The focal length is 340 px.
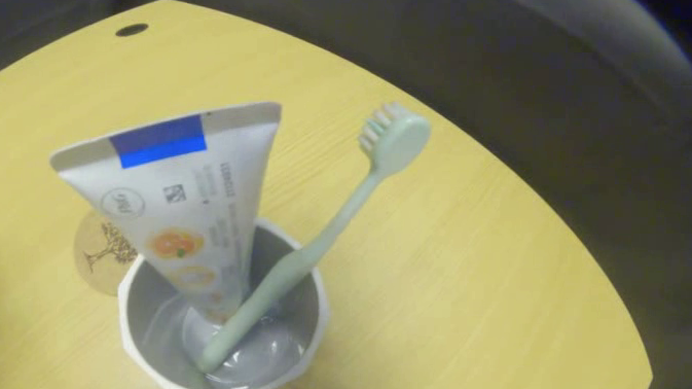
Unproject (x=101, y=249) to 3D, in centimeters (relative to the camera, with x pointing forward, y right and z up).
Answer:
(18.7, -17.5, -4.0)

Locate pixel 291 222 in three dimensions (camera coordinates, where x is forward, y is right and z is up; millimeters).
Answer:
(244, -41, -24)

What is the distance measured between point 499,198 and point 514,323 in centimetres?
14.7

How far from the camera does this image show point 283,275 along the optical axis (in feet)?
0.361

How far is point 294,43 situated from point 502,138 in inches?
12.78

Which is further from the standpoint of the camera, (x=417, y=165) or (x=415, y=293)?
(x=417, y=165)

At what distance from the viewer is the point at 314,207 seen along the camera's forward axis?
258mm

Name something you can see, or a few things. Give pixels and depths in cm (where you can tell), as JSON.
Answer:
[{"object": "pale green toothbrush", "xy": [315, 253], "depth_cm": 11.1}, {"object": "wooden desk", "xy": [468, 282], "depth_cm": 24.9}, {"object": "white toothpaste tube", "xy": [181, 190]}, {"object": "round cork coaster", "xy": [101, 239], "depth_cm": 19.2}, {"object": "white cup", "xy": [268, 357], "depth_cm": 13.9}]

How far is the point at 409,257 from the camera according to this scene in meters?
0.250

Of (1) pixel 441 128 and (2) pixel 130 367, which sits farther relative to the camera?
(1) pixel 441 128

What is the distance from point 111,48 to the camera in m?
0.370

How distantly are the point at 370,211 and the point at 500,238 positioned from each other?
0.439 feet

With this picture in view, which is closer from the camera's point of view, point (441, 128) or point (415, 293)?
point (415, 293)

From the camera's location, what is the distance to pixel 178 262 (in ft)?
0.282

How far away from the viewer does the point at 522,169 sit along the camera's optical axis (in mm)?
413

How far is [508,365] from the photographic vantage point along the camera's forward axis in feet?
0.685

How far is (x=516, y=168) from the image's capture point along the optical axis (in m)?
0.417

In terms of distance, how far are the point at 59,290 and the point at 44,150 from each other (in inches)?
7.28
